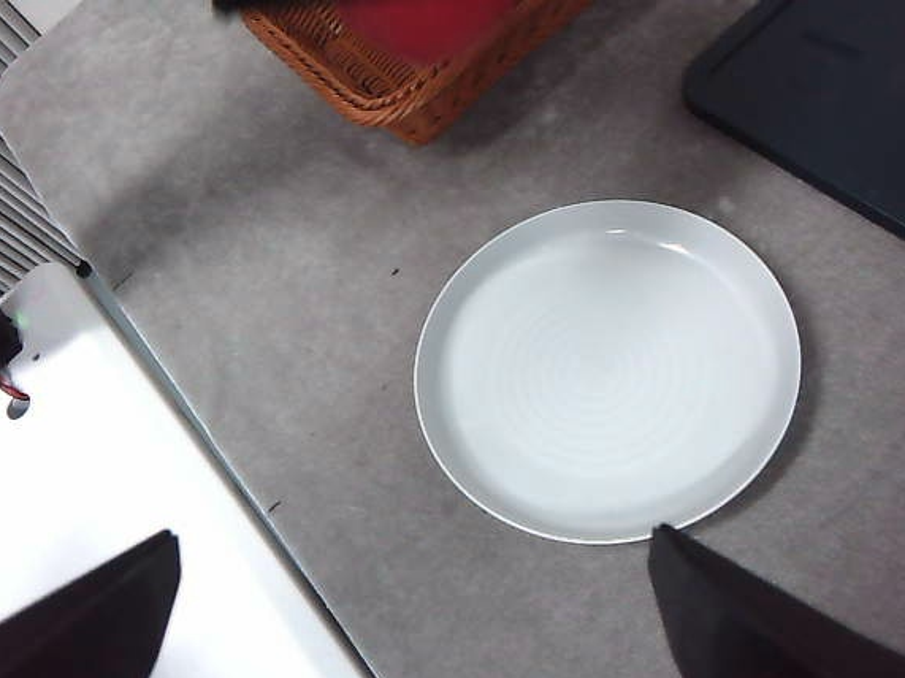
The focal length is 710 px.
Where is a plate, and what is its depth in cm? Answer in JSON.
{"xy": [609, 369], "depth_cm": 36.8}
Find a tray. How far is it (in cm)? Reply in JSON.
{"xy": [823, 87], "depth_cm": 38.7}
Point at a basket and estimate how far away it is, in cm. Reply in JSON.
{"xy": [357, 54], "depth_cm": 52.1}
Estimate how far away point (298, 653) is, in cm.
36.9
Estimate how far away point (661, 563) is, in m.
0.117
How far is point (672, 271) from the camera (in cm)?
37.5
